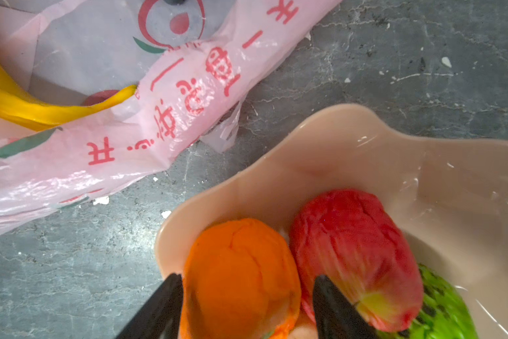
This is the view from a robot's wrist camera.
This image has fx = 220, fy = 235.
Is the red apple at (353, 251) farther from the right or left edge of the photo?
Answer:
left
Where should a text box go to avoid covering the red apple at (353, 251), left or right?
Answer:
left
